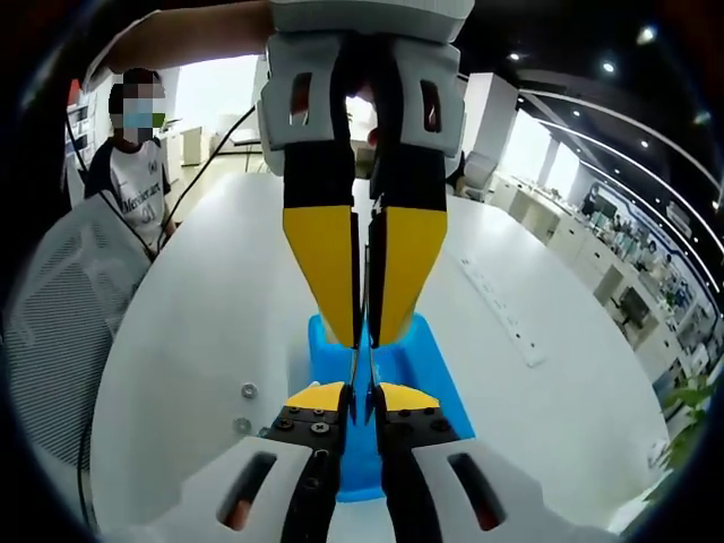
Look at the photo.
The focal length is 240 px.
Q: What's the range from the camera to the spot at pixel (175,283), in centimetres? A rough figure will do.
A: 27 cm
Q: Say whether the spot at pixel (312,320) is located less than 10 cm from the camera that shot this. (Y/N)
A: N
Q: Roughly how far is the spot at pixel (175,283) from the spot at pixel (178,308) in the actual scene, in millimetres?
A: 54 mm
